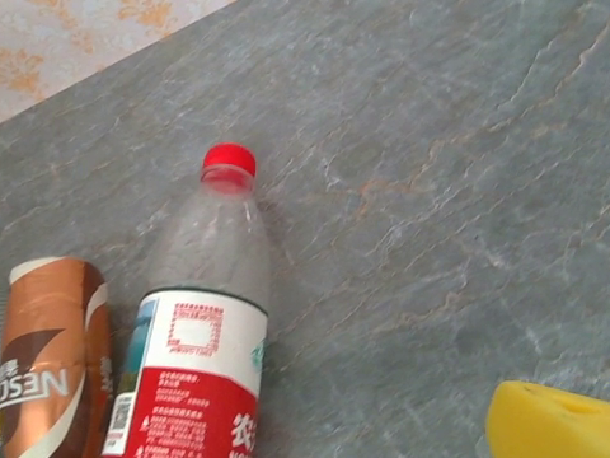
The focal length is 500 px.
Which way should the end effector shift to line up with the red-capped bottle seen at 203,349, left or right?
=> left
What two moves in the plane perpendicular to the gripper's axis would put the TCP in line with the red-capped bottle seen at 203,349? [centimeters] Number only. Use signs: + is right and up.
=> (-1.6, -6.9)
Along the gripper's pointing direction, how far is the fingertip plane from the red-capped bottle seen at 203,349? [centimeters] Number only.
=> 9.5
